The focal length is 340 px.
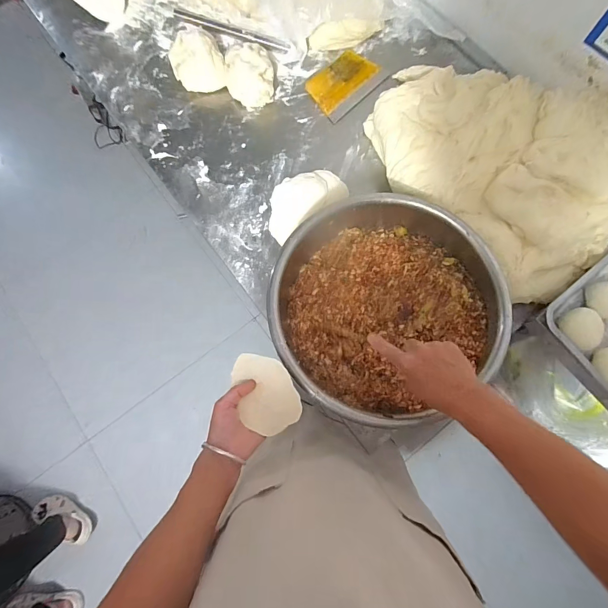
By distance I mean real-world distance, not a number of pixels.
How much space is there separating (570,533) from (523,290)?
1.472 ft

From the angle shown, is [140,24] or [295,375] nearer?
[295,375]

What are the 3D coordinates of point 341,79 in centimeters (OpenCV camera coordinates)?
(9.1, -54.5, 83.5)

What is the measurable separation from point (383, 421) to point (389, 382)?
0.071 m

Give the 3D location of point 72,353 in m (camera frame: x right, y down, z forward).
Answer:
(-0.950, 0.204, 1.414)

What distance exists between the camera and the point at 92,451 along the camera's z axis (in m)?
1.372

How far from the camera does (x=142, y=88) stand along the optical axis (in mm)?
857

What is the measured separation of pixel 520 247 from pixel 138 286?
1.433 meters

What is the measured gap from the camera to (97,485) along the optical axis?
4.471ft

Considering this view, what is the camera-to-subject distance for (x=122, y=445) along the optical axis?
1408 millimetres

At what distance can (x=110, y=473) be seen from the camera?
1373mm

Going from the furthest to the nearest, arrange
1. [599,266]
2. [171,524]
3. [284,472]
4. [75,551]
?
[75,551] → [599,266] → [284,472] → [171,524]

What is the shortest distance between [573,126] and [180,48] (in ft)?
2.843

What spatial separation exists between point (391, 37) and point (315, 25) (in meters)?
0.214

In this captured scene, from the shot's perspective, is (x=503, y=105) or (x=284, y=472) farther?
(x=503, y=105)

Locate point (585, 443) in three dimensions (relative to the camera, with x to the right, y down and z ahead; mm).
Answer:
(651, 322, 796)

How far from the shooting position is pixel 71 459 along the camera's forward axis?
4.457 feet

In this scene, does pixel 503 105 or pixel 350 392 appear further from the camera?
pixel 503 105

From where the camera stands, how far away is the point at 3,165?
5.409ft

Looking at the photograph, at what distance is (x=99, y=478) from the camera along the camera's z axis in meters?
1.365

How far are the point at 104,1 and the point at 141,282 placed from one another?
37.46 inches

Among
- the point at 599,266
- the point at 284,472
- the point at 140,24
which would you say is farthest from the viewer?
the point at 140,24

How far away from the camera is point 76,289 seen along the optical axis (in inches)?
57.25
